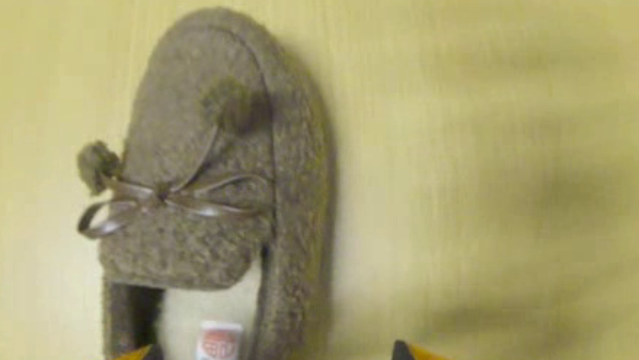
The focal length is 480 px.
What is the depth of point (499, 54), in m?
0.239
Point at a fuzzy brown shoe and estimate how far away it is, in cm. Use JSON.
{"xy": [207, 220], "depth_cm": 16.7}
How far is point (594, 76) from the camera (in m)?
0.228
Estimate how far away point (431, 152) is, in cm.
23.3
